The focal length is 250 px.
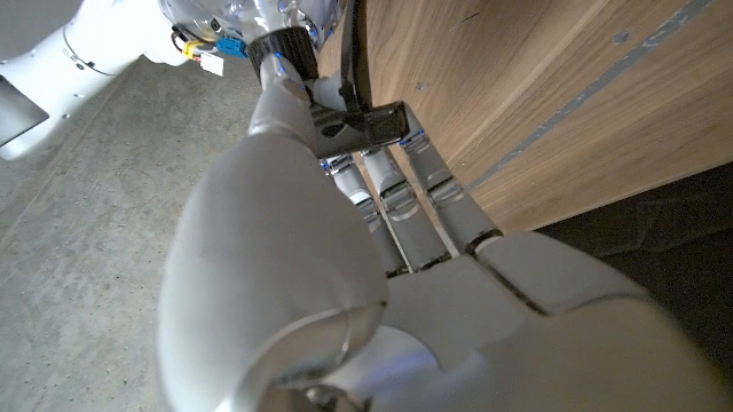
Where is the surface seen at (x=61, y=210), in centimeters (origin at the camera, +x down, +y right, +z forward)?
(-0.8, -89.6, 76.3)

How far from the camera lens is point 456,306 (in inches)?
2.39

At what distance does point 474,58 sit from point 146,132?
103.5cm

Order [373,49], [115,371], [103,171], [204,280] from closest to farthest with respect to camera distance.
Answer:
[204,280] < [373,49] < [115,371] < [103,171]

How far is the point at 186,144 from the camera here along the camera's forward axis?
871mm

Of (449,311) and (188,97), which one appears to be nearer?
(449,311)

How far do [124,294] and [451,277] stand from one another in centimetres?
97.5

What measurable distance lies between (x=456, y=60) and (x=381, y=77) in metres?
0.11

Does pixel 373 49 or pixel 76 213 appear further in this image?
pixel 76 213

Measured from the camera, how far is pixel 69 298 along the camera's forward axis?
705 mm

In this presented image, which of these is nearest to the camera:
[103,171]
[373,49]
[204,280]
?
[204,280]

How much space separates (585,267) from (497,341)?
0.03 metres

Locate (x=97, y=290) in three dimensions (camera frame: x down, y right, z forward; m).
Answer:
(0.200, -0.741, 0.719)

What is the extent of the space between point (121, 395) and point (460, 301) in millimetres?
966

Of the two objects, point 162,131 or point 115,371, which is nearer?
point 115,371

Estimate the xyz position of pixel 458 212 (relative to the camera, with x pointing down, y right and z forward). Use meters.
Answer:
(0.000, 0.040, 0.104)

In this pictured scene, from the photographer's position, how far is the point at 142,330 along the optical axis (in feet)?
2.30

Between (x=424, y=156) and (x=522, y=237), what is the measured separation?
6.7 cm

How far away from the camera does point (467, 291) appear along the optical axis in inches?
2.49

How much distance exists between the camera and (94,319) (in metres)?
0.70

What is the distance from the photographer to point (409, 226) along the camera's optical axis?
0.376 ft

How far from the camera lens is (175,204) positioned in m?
0.81

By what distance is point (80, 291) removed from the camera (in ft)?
2.34
